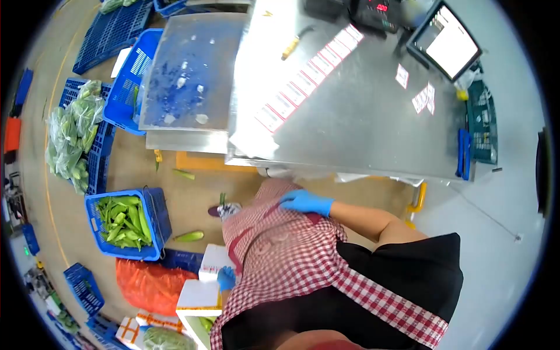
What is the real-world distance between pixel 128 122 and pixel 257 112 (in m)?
1.195

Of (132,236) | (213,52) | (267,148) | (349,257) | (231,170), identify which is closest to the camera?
(349,257)

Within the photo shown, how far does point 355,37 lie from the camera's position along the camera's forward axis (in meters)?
0.471

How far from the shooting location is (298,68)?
46.7cm

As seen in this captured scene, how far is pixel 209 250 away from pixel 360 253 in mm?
1000

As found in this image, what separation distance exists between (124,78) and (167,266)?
54.38 inches

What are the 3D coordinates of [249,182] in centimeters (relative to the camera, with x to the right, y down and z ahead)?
(-20.3, 7.1, 134.4)

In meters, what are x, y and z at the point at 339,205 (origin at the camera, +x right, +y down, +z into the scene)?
(0.147, 0.075, 0.392)

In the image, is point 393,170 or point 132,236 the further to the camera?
point 132,236

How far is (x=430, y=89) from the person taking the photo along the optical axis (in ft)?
1.852

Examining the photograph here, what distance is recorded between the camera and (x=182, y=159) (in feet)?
3.749

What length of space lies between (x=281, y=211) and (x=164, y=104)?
61.7cm

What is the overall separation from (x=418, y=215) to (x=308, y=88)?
205.9cm

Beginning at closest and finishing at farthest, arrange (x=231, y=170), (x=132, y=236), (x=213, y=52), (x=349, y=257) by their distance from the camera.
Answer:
(x=349, y=257)
(x=213, y=52)
(x=132, y=236)
(x=231, y=170)

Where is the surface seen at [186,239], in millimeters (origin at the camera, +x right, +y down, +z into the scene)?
(-684, 505, 1180)

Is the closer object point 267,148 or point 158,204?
point 267,148

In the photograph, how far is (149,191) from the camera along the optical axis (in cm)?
90.5

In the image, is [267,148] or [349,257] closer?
[349,257]

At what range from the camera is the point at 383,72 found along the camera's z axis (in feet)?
1.686

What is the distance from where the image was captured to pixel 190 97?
602mm

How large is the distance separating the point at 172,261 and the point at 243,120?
1.216 m

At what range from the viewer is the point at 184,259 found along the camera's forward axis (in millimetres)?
1109

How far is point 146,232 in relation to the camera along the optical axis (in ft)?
2.927
